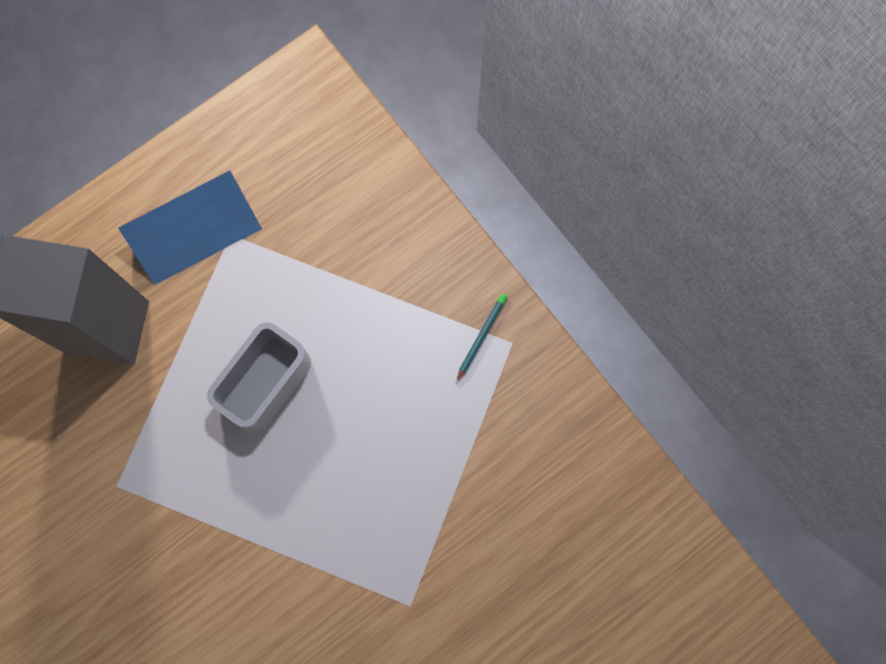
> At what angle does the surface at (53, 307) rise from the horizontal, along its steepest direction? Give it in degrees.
0 deg.
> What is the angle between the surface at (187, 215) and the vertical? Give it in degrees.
44 deg.
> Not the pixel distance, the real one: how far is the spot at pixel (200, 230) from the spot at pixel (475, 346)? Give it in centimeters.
29.3 cm.
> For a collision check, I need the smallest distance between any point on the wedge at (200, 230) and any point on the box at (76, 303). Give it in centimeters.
1.7 cm.
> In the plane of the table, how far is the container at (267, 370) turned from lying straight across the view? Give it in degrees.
54 deg.
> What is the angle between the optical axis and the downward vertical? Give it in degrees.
12 deg.
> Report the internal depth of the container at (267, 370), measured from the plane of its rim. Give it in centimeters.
4.6 cm.
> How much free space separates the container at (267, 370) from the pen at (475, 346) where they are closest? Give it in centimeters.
14.2 cm.
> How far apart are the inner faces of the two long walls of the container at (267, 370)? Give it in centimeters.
4.3 cm.
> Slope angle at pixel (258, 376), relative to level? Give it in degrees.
0 deg.
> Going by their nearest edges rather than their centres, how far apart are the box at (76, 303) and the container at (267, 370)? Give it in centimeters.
9.0 cm.
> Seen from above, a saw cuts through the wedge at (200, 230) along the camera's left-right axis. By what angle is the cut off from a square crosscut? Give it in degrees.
61 deg.
